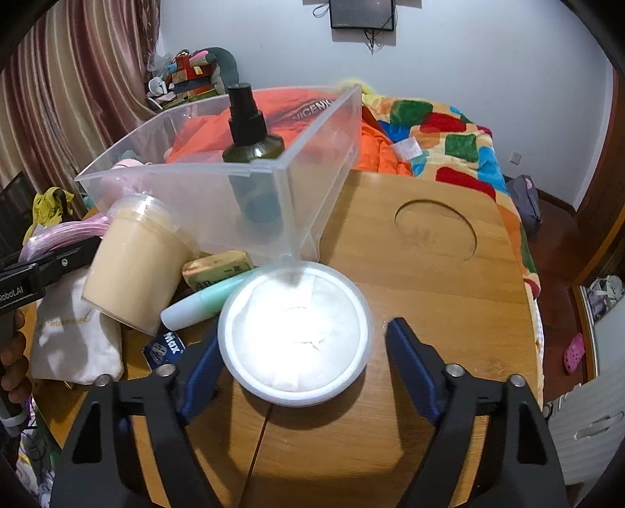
1. What distance is there between point (497, 219) and the green spray bottle near (253, 149)?
A. 211 millimeters
B. 125 millimeters
A
2. How far is the round white lidded container near (297, 329) to the mint tube near (203, 300)?
A. 54 millimeters
B. 28 millimeters
C. 103 millimeters
D. 197 millimeters
A
3. From the camera, how far is the soap box near (218, 267)?
A. 366 millimeters
B. 216 millimeters
C. 128 millimeters
C
4. Camera distance of the mint tube near (203, 300)?
A. 24 millimeters
B. 53 millimeters
C. 116 millimeters
C
5. Which one is farther, camera-wise: the green spray bottle near (253, 149) or point (345, 238)?
A. the green spray bottle near (253, 149)
B. point (345, 238)
B
6. I'd like to know the distance between the soap box near (218, 267) and the blue packet near (163, 348).
A. 584 millimeters
B. 125 millimeters
C. 270 millimeters
D. 58 millimeters
D
